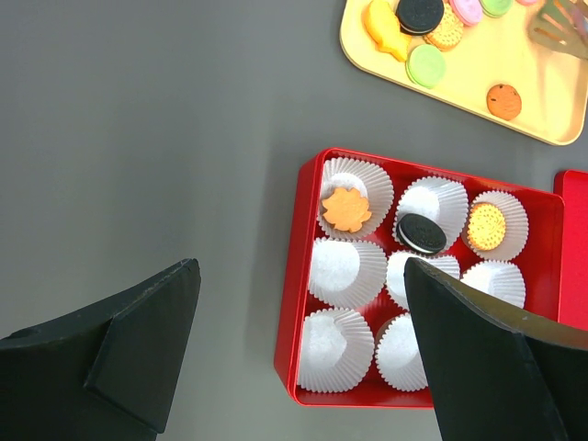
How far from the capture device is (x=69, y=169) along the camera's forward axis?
0.943 feet

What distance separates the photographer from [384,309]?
0.339m

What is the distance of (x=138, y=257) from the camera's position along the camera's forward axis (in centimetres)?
29.7

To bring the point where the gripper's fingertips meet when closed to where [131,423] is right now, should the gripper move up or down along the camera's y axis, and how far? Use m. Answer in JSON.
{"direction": "down", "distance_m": 0.034}

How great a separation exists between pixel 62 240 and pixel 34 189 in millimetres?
45

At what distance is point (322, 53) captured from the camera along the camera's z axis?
0.346m

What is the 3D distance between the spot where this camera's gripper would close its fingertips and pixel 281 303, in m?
0.183

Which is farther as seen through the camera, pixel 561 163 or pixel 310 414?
pixel 561 163

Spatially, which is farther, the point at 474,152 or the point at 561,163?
the point at 561,163

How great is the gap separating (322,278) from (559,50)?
1.293ft

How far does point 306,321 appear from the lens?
0.995ft

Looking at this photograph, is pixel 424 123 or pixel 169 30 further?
pixel 424 123

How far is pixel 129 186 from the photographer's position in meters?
0.298

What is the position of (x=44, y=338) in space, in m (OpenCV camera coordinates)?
(-0.050, 0.023, 0.069)

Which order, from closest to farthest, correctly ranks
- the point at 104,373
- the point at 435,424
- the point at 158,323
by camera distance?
the point at 104,373, the point at 158,323, the point at 435,424

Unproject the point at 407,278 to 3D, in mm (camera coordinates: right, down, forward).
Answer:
(44, 23, 145)

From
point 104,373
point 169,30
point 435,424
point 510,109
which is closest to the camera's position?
point 104,373

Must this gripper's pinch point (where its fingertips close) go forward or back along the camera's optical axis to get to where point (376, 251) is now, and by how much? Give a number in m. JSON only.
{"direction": "forward", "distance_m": 0.172}

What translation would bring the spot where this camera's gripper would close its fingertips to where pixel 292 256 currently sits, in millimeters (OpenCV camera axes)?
(-6, 12, 162)

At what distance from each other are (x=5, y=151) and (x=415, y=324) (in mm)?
321

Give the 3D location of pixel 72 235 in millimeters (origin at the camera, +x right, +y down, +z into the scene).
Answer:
(-182, 12, 286)

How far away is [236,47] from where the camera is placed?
32.5 centimetres

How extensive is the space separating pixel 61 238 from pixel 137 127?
0.109 m

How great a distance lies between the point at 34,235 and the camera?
27.9 centimetres

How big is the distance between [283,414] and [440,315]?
0.266 meters

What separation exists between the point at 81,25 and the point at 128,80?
5.7 centimetres

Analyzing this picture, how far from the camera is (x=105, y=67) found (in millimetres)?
297
